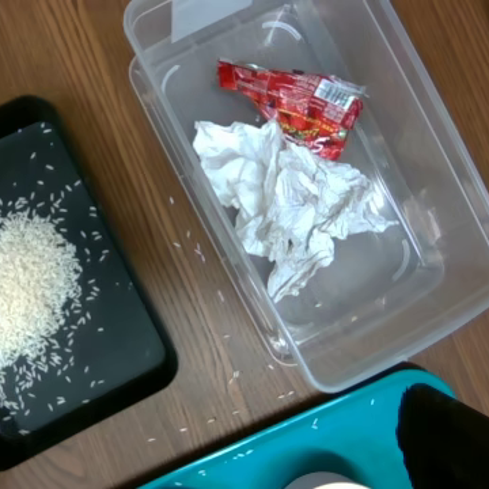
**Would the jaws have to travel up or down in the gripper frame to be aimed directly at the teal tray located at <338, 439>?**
down

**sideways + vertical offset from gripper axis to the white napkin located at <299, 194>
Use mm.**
right: 94mm, down: 56mm

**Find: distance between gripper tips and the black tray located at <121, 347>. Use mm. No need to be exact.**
approximately 319mm

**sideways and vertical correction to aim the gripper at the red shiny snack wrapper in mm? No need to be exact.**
right: 109mm, up: 14mm

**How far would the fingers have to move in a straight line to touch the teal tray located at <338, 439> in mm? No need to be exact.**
approximately 382mm

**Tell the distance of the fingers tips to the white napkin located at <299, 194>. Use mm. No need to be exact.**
approximately 311mm

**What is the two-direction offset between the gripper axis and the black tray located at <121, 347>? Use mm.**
left: 63mm, down: 188mm

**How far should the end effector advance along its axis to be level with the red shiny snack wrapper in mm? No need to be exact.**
approximately 332mm

